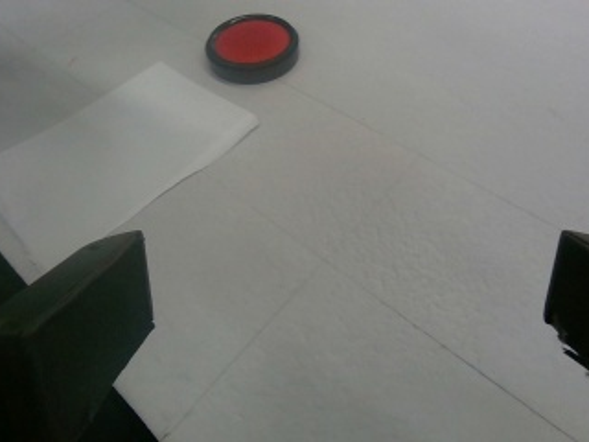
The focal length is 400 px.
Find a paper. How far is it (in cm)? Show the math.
Pixel: (70, 181)
Edge pixels: (8, 220), (215, 96)
Apparent size = sqrt((215 - 8)^2 + (220 - 96)^2) = 241 px
True size ≈ 14.7 cm
Distance = focal length * true size / apparent size = 400 * 14.7 / 241 = 24.4 cm
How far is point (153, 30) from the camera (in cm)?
32.8
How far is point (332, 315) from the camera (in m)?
0.190
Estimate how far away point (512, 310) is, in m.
0.187
